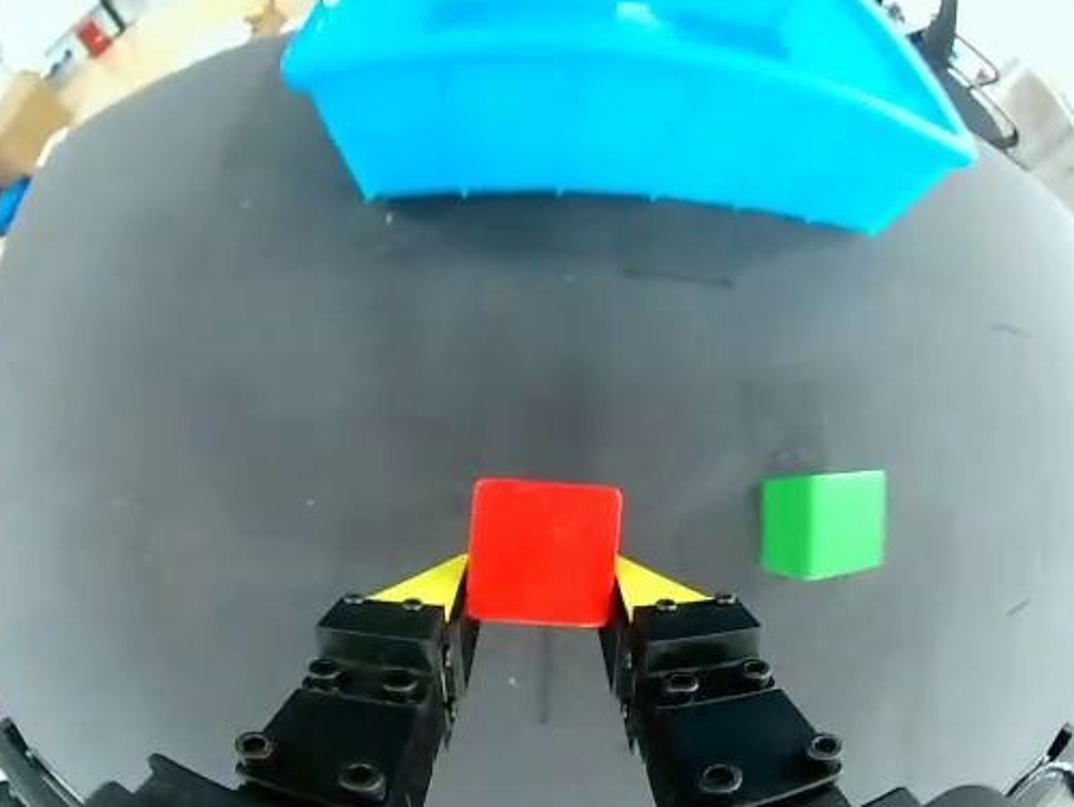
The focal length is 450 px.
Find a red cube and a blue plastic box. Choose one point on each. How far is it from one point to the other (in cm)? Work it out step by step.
Red cube: at (544, 538), depth ~ 9.3 cm
Blue plastic box: at (627, 99), depth ~ 10.5 cm
Difference across the image ~ 11.5 cm
Depth difference = 10.5 - 9.3 = 1.2 cm
Total distance = sqrt(difference across the image**2 + depth difference**2) = sqrt(11.5**2 + 1.2**2) = 11.6 cm
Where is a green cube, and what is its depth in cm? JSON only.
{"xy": [822, 525], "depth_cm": 10.3}
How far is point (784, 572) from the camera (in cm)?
11.4
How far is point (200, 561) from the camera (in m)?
0.119
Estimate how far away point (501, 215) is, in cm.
15.1
